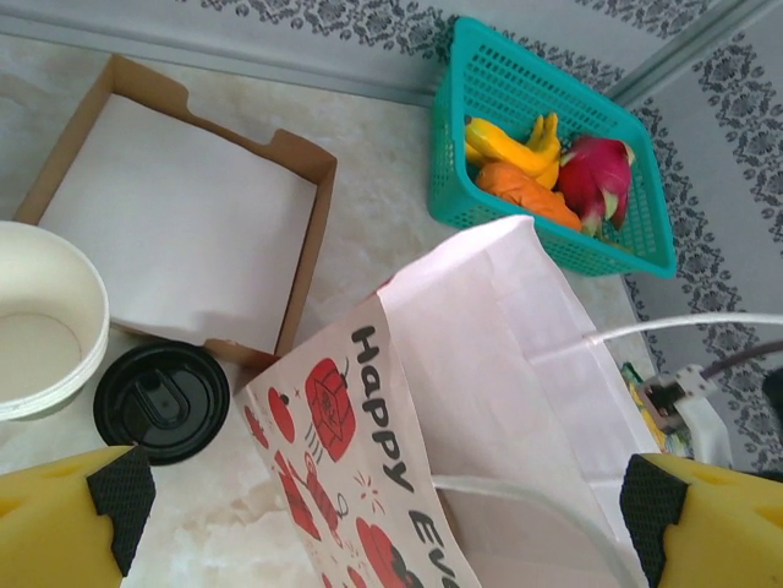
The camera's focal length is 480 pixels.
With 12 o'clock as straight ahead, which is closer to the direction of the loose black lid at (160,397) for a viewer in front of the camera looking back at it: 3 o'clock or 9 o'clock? 3 o'clock
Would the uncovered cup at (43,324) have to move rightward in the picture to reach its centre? yes
